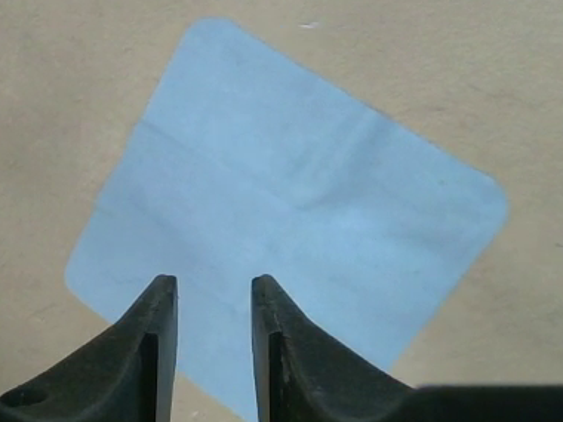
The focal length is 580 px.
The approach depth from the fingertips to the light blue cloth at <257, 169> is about 0.077 metres.
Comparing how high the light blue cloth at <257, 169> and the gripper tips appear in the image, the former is higher.
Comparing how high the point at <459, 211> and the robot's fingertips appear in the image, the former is higher.
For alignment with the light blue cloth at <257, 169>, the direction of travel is right.
